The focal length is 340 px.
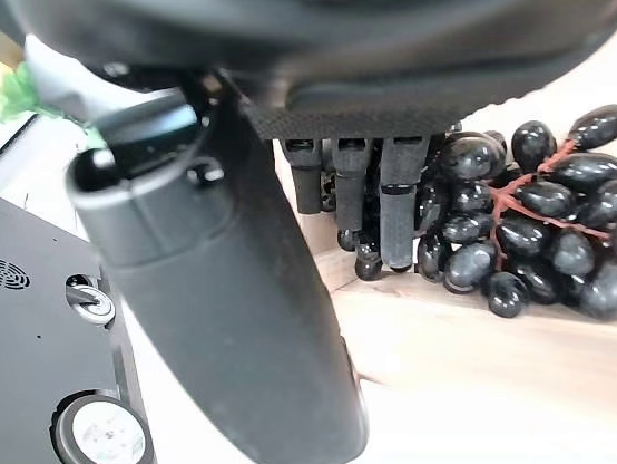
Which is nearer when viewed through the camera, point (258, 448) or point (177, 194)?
point (177, 194)

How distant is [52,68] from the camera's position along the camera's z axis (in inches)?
1.92

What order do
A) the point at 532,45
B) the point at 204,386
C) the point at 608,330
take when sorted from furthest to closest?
the point at 608,330
the point at 204,386
the point at 532,45

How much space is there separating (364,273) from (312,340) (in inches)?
4.31

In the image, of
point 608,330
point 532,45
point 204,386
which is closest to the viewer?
point 532,45

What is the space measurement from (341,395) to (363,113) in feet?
0.216

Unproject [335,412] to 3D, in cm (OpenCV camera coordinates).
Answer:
(0.7, 4.4, 8.1)

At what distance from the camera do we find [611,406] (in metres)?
0.111

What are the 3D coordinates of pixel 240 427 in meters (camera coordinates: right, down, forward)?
(-0.015, 0.043, 0.073)

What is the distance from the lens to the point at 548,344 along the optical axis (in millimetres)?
131

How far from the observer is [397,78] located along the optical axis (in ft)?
0.173

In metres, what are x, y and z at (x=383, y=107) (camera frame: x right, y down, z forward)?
(0.014, -0.023, 0.062)

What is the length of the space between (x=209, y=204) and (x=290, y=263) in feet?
0.070

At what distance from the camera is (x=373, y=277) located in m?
0.181

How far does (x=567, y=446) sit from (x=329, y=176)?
0.429 feet

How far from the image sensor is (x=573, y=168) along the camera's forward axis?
14.5 cm

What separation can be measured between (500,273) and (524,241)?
0.017 m

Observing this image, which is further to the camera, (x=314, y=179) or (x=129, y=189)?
(x=314, y=179)

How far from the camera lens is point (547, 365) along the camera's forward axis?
127 mm

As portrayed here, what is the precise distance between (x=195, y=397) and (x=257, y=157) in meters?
0.050

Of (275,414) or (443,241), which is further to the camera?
(443,241)

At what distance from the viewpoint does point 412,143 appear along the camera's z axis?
105 millimetres

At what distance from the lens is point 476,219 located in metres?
0.152
